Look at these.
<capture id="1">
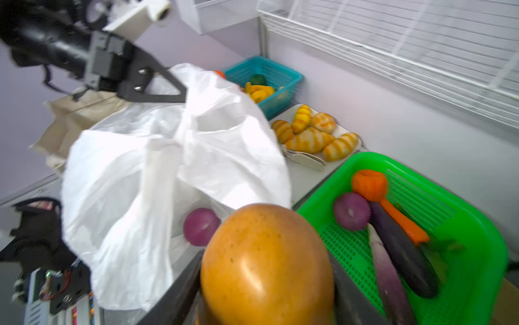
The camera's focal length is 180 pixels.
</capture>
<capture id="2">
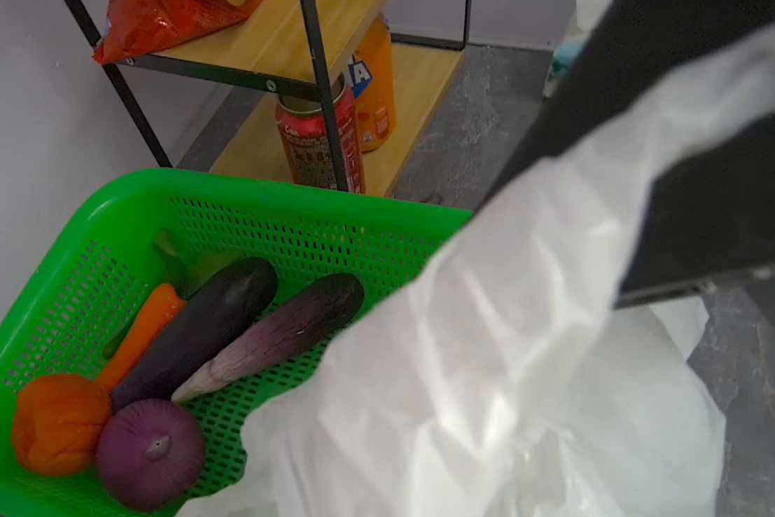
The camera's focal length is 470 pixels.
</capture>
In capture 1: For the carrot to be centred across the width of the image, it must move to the left.
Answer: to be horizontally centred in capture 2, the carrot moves right.
